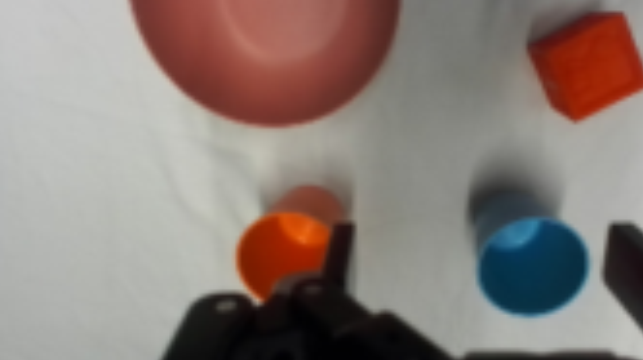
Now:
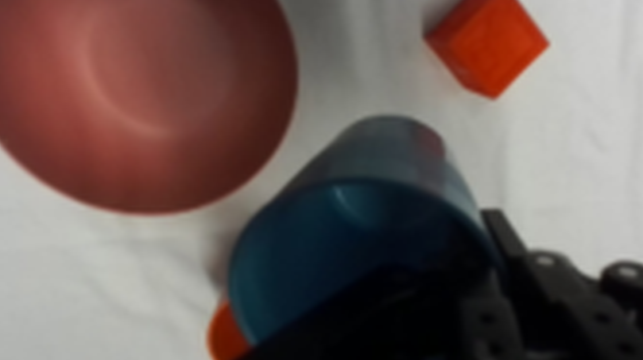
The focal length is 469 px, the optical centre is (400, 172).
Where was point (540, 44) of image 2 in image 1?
[640, 81]
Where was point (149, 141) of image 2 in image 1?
[251, 61]
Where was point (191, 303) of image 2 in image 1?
[238, 218]
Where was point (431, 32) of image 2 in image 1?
[535, 42]
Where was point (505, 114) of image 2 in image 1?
[582, 142]
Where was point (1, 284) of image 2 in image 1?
[99, 143]
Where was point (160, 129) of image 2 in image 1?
[262, 52]
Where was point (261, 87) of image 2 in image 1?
[361, 43]
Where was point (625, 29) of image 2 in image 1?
out of view
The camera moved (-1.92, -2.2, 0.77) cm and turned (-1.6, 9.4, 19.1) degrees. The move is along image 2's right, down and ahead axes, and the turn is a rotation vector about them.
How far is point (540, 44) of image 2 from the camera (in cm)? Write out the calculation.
In image 1: (640, 81)
Lens distortion: small
Corrected for the turn = (640, 81) rotated by (1.6, -9.4, -19.1) degrees = (511, 16)
Shift in x = 511 − 540 = -29 px
Pixels from centre = 511 − 400 = 111 px
Depth = (focal length × move right − pixels from centre × move ahead) / shift = (469 × (-1.92) − 111 × 0.77) / (-29) = (-900.48 − 85.47) / (-29) = -985.95 / (-29) = 34.0 cm
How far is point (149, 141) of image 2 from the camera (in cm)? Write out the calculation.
In image 1: (251, 61)
Lens distortion: small
Corrected for the turn = (251, 61) rotated by (1.6, -9.4, -19.1) degrees = (127, 111)
Shift in y = 111 − 141 = -30 px
Pixels from centre = 111 − 172 = -61 px
Depth = (focal length × move down − pixels from centre × move ahead) / shift = (469 × (-2.2) − (-61) × 0.77) / (-30) = (-1031.8 − (-46.97)) / (-30) = -984.83 / (-30) = 32.8 cm
